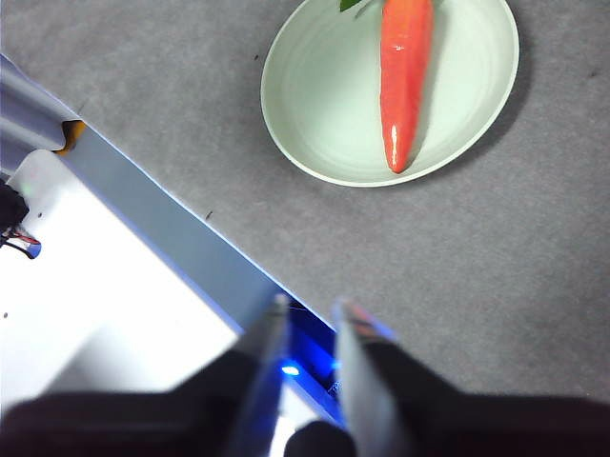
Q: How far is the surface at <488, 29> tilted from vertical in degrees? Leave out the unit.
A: 48
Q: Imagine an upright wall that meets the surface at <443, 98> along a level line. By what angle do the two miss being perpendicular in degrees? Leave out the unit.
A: 4
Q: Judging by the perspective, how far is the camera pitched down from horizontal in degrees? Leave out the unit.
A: 64
